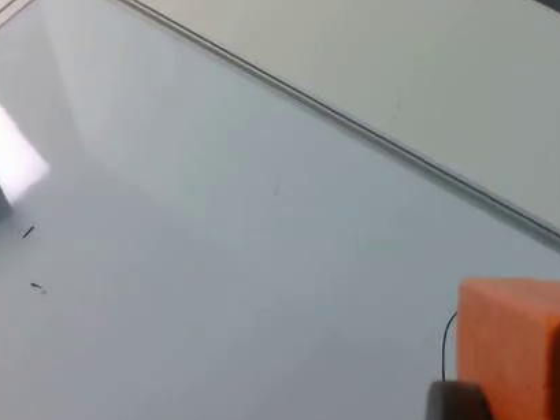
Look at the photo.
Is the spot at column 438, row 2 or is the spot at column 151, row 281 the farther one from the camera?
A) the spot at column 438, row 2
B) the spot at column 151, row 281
A) the spot at column 438, row 2
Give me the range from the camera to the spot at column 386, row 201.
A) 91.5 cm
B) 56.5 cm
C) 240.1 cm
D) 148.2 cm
B) 56.5 cm
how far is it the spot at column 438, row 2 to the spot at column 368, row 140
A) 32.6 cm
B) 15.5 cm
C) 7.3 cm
B) 15.5 cm
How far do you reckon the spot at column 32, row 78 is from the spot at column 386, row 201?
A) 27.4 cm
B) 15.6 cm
A) 27.4 cm
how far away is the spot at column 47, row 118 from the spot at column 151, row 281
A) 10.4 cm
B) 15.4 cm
B) 15.4 cm
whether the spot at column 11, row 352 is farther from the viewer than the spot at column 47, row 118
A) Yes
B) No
B) No
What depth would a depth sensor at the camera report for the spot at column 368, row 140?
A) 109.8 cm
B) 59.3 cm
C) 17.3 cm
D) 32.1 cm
B) 59.3 cm
